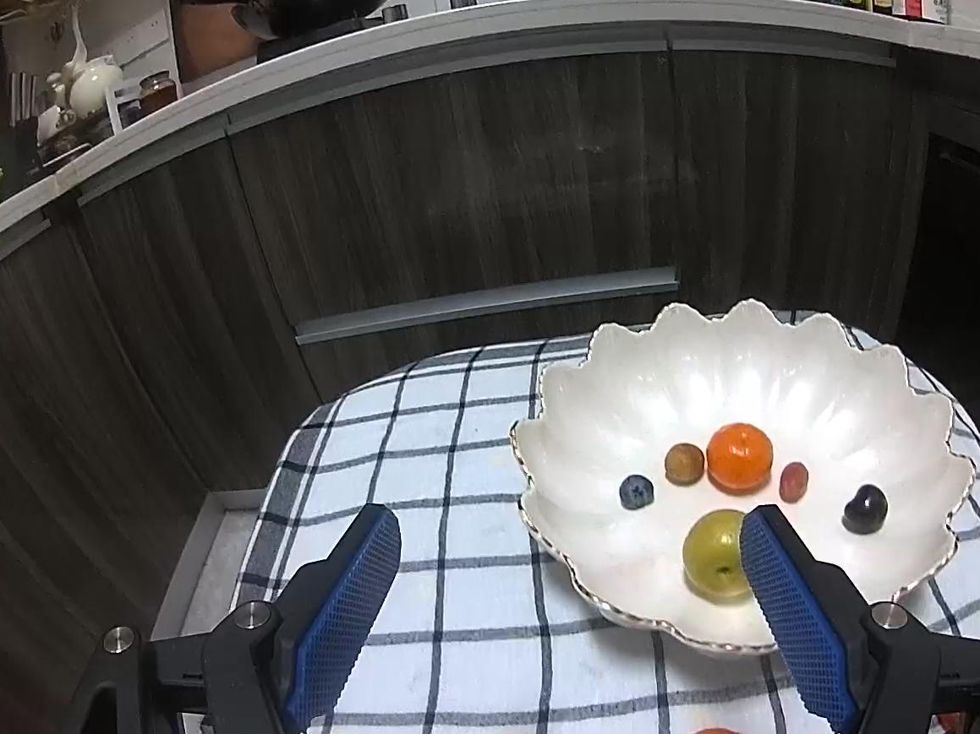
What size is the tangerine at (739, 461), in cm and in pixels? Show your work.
True size ≈ 4.7 cm
Endpoints: (739, 423), (739, 495)
Apparent size = 495 - 423 = 72 px
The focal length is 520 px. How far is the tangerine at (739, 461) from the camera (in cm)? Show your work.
Distance from the camera = focal length * true size / apparent size = 520 * 4.7 / 72 = 33.9 cm
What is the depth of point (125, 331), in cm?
67.4
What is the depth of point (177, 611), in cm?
71.1
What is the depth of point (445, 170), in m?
0.618
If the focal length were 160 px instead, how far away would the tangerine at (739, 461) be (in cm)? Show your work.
Distance from the camera = focal length * true size / apparent size = 160 * 4.7 / 72 = 10.4 cm
